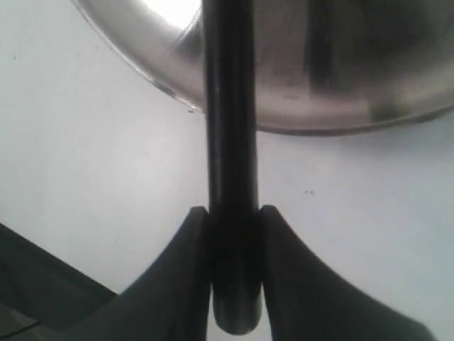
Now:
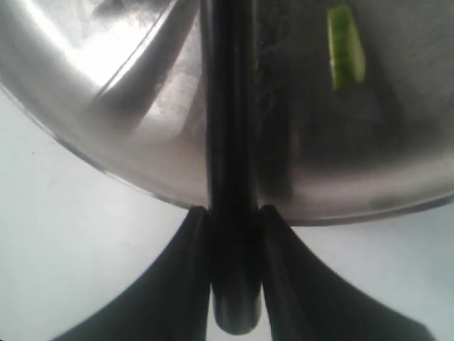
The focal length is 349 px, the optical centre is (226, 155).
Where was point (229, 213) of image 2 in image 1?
moved
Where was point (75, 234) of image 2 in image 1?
[110, 142]
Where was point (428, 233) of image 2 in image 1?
[415, 162]
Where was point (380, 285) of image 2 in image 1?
[366, 210]
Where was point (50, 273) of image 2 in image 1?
[84, 176]
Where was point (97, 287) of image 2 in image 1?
[122, 193]
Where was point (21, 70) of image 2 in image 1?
out of view
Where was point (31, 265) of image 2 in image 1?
[70, 168]
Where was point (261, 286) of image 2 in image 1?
on the gripper
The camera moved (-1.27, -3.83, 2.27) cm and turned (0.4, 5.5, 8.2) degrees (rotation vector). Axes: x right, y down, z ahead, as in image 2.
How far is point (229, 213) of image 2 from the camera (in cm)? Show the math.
Match in image 1: it moved, so can't triangulate
Estimated depth ~ 10.6 cm
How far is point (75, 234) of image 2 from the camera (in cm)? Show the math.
Match in image 1: (110, 142)
Lens distortion: small
Corrected for the turn = (110, 142) rotated by (-0.4, -5.5, -8.2) degrees = (71, 164)
Disparity in y = 164 - 234 = -70 px
Pixels from centre = 164 - 155 = 9 px
Depth = (focal length * move down - pixels from centre * move ahead) / disparity = (349 * (-3.83) - 9 * 2.27) / (-70) = (-1336.67 - 20.43) / (-70) = -1357.1 / (-70) = 19.4 cm
